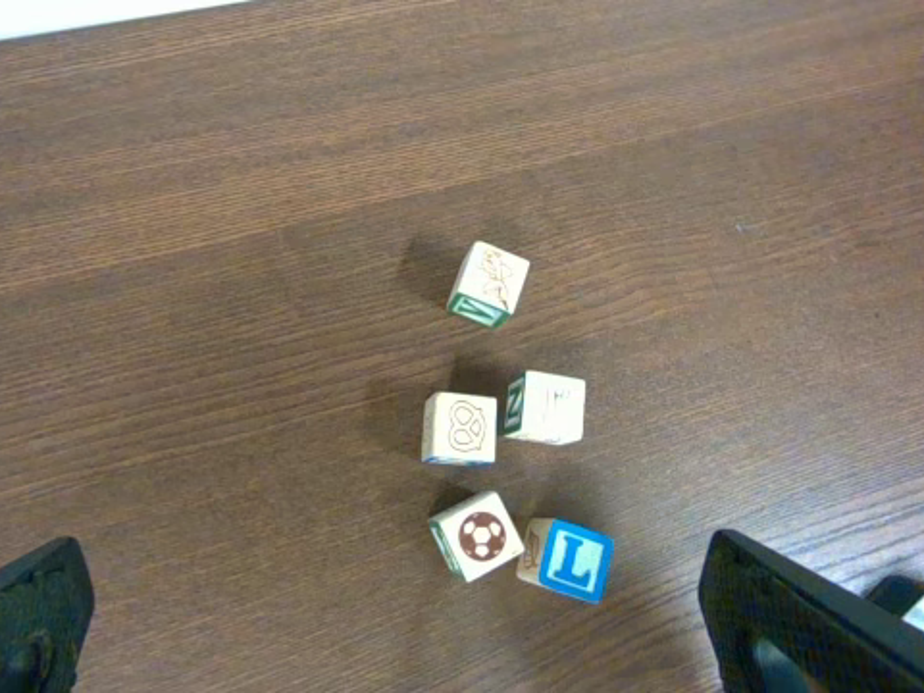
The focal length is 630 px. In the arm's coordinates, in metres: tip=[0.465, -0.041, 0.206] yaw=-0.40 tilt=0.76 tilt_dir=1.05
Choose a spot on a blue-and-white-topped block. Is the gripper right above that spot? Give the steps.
Blue-and-white-topped block: pixel (566, 557)
Where the gripper would land: (345, 546)
Error right in the image ≈ 0.099 m
Error up in the image ≈ -0.004 m
Image right, in the arm's axes = (cos(yaw), sin(yaw)) = (cos(-0.40), sin(-0.40)) = (0.921, -0.389)
Image up, in the arm's axes = (-sin(yaw), cos(yaw)) = (0.389, 0.921)
Move = error right × image right + error up × image up = 0.099 × (0.921, -0.389) + (-0.004) × (0.389, 0.921) = (0.090, -0.042) m
New position = tip + move = (0.465, -0.041) + (0.090, -0.042) = (0.555, -0.083) m
Length of the move = √(0.090² + (-0.042)²) = 0.099 m
Lined up (within 0.02 m)? 0.099 ≥ 0.02, so no
